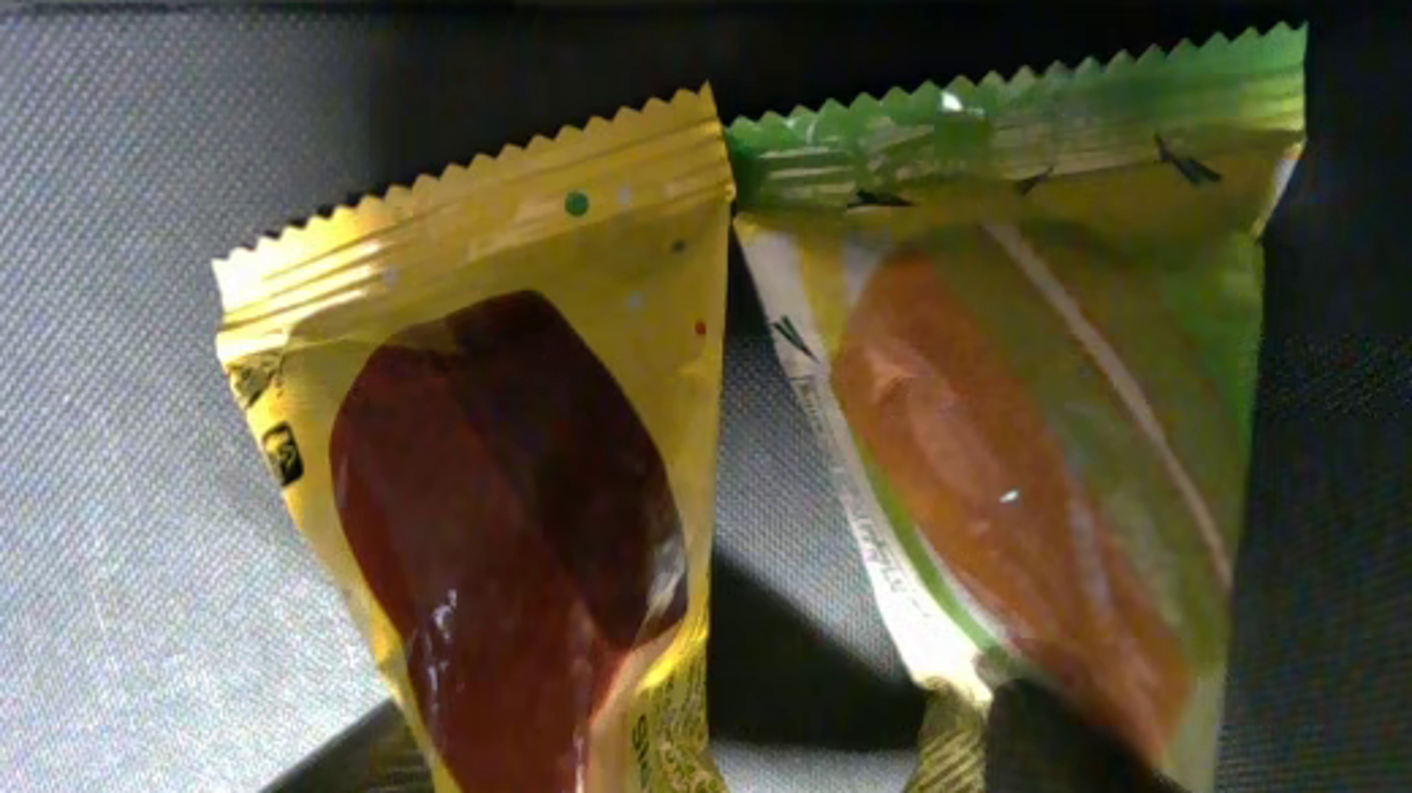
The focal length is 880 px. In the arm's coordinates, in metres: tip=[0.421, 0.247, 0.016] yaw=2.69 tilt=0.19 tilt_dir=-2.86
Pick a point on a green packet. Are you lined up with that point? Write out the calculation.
Green packet: pixel (997, 226)
Where the gripper would land: (688, 662)
Offset right in the image ≈ 0.028 m
Offset up in the image ≈ 0.055 m
Image right, in the arm's axes = (cos(yaw), sin(yaw)) = (cos(2.69), sin(2.69)) = (-0.900, 0.436)
Image up, in the arm's axes = (-sin(yaw), cos(yaw)) = (-0.436, -0.900)
Move = offset right · image right + offset up · image up = 0.028 · (-0.900, 0.436) + 0.055 · (-0.436, -0.900) = (-0.049, -0.037) m
Target = tip + move = (0.421, 0.247) + (-0.049, -0.037) = (0.372, 0.210) m
Distance to move = √((-0.049)² + (-0.037)²) = 0.061 m
Lined up (within 0.02 m)? 0.061 ≥ 0.02, so no
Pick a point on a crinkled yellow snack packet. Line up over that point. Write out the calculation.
Crinkled yellow snack packet: pixel (473, 332)
Where the gripper would land: (688, 662)
Offset right in the image ≈ -0.022 m
Offset up in the image ≈ 0.045 m
Image right, in the arm's axes = (cos(yaw), sin(yaw)) = (cos(2.69), sin(2.69)) = (-0.900, 0.436)
Image up, in the arm's axes = (-sin(yaw), cos(yaw)) = (-0.436, -0.900)
Move = offset right · image right + offset up · image up = -0.022 · (-0.900, 0.436) + 0.045 · (-0.436, -0.900) = (0.000, -0.050) m
Target = tip + move = (0.421, 0.247) + (0.000, -0.050) = (0.421, 0.197) m
Distance to move = √(0.000² + (-0.050)²) = 0.050 m
Lined up before the move (within 0.02 m)? 0.050 ≥ 0.02, so no
